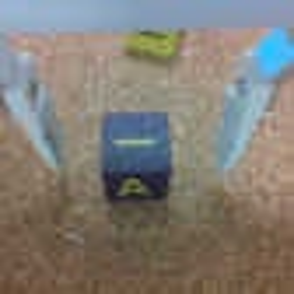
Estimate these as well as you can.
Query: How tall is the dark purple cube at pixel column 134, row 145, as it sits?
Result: 1.5 in
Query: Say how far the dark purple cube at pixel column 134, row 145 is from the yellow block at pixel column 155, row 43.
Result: 3.9 in
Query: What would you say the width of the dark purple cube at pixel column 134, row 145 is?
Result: 1.3 in
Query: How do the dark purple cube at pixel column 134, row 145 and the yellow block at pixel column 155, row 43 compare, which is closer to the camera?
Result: the dark purple cube
